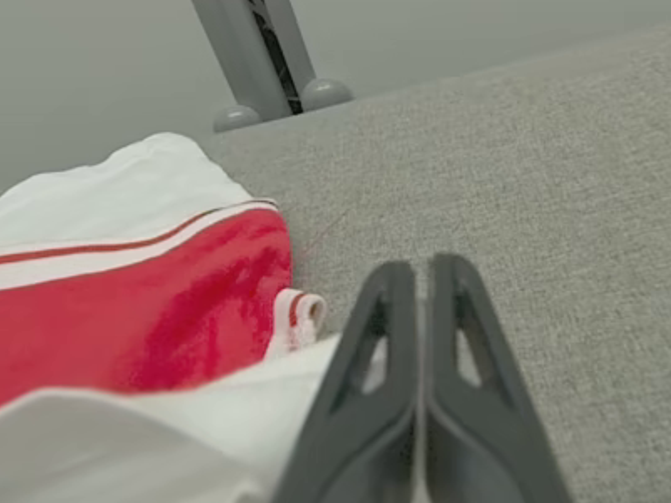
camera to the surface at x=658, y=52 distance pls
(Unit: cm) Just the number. 30.5
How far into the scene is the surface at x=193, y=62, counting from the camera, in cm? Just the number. 58.8
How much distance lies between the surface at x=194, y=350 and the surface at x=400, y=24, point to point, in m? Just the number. 0.406
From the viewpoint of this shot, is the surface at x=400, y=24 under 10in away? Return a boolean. False
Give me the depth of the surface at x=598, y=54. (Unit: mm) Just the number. 318
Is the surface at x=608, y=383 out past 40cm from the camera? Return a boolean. False
